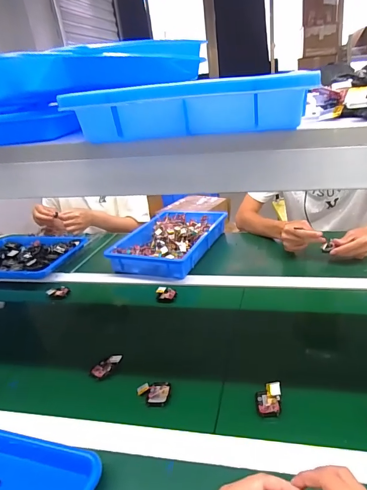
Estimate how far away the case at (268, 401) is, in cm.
54.0
